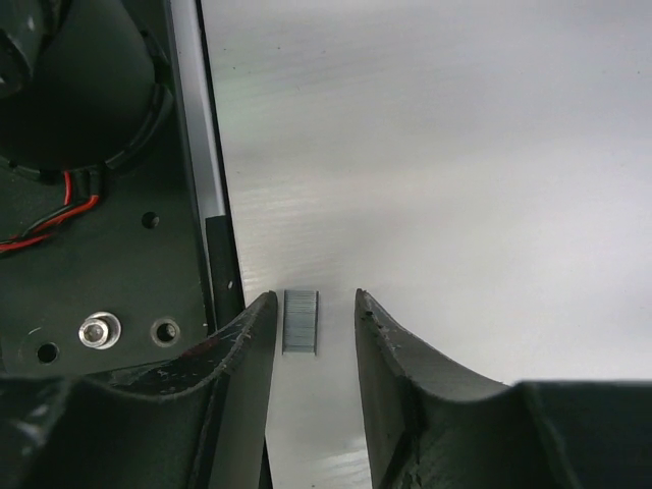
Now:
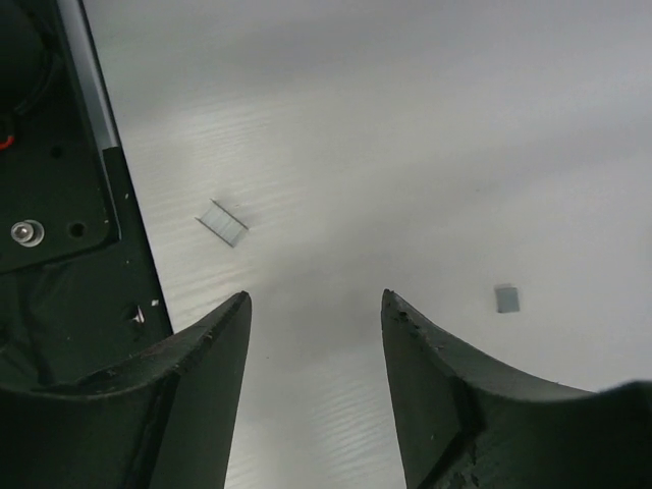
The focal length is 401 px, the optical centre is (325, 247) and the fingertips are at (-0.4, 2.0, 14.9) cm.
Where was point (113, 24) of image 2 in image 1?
[235, 51]
